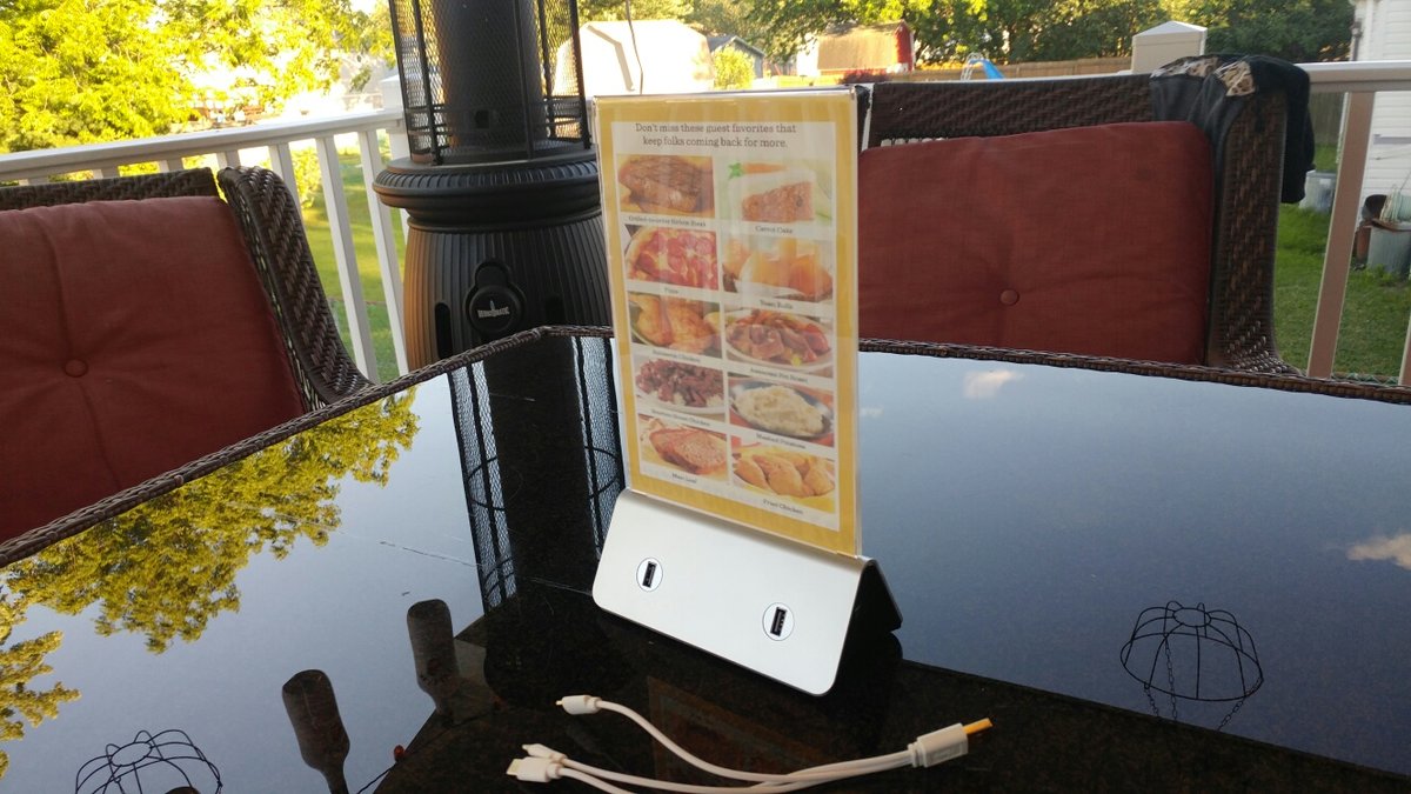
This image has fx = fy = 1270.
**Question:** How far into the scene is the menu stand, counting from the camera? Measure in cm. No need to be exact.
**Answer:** 70 cm

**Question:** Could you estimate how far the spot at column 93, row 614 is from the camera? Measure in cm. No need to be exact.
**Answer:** 75 cm

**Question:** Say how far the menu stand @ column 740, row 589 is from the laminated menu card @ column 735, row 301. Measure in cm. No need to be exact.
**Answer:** 16 cm

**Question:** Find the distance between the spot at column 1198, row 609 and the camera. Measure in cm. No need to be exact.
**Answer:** 68 cm

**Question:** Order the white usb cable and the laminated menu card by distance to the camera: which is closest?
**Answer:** The white usb cable

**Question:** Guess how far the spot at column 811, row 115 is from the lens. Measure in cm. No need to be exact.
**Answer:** 60 cm

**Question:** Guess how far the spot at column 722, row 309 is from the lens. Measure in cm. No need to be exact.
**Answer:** 67 cm

